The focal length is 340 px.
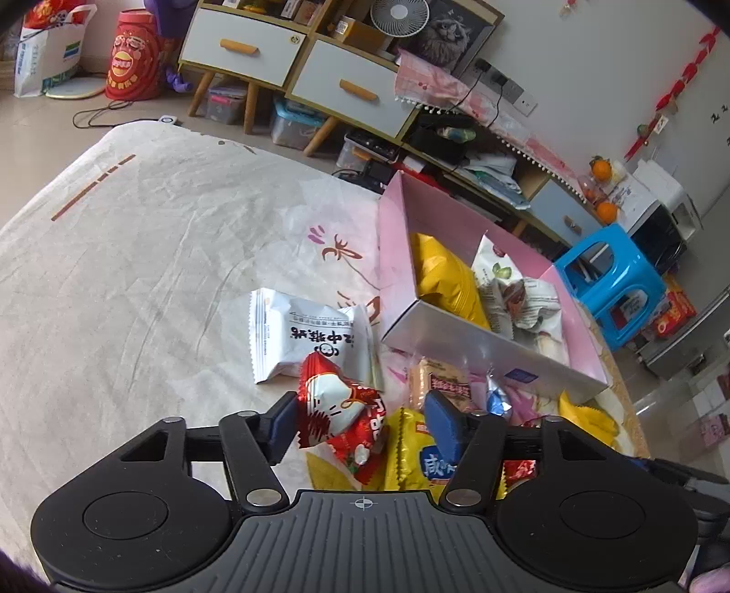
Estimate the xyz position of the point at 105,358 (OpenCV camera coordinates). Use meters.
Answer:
(-0.134, 0.022, 0.137)

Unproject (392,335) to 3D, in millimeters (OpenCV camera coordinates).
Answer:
(17, 13, 221)

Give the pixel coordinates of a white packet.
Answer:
[306,335]

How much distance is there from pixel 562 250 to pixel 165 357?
1514 mm

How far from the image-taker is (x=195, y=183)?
24.4cm

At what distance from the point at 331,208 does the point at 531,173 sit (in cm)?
108.9

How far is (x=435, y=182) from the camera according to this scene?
1.076m

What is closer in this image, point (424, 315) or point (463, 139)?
point (424, 315)

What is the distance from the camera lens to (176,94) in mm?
904

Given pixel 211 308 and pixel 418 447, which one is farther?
pixel 211 308

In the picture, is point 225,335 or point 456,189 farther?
point 456,189

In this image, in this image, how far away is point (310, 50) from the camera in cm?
73.5

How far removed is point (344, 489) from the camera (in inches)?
6.20

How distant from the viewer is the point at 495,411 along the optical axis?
214 millimetres

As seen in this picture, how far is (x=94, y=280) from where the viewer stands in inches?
6.12

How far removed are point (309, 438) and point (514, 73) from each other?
1.403m

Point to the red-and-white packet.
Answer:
(338, 411)

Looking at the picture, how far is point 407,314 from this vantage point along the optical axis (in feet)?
0.672

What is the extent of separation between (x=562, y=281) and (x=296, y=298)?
13.33 inches
